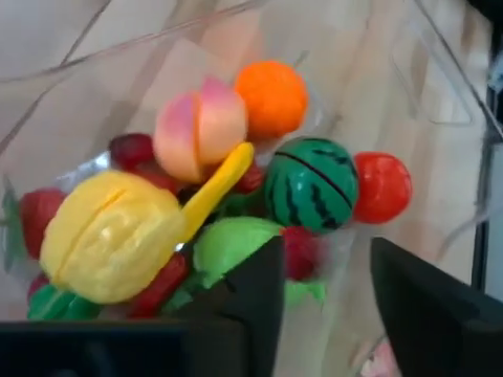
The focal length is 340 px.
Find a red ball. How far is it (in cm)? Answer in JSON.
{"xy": [383, 186], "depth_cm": 23.1}
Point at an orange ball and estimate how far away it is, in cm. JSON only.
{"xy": [271, 97], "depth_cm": 21.3}
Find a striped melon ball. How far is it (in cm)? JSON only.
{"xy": [316, 186], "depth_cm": 18.7}
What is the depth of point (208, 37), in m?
0.246
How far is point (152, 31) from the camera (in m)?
0.227
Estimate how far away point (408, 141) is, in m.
0.325
